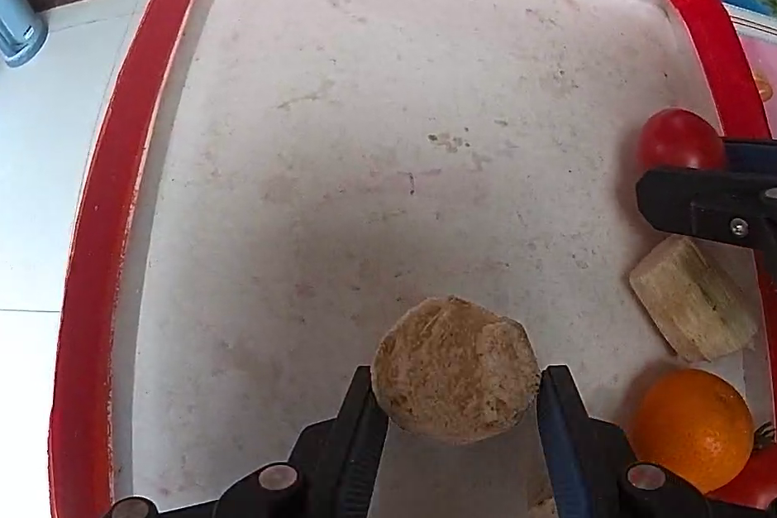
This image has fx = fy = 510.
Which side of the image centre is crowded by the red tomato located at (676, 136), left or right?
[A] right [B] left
A
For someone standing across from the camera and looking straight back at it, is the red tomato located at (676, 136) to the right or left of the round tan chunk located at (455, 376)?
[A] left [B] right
A
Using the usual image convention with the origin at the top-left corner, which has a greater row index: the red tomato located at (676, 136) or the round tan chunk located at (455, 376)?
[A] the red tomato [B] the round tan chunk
B
